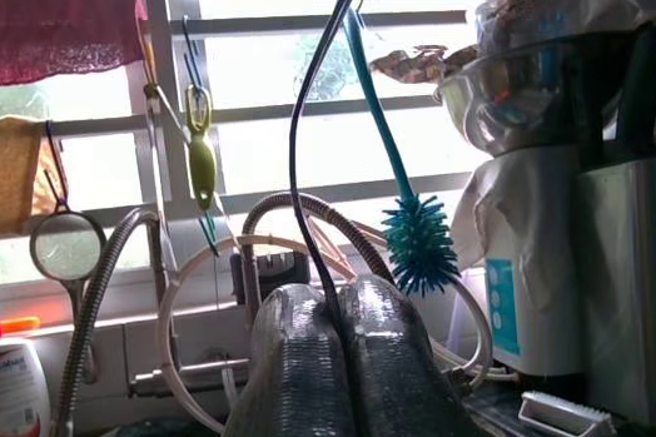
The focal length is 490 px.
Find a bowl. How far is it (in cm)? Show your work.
Position in the image: (508, 102)
Opposite edges: (532, 45), (550, 144)
Size in the image = sqrt((550 - 532)**2 + (144 - 45)**2) = 101 px
True size ~ 9.1 cm
Depth = focal length * true size / size in the image = 490 * 9.1 / 101 = 44.1 cm
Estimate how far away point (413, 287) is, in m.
0.423
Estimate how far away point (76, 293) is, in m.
0.547
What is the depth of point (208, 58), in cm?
61.5
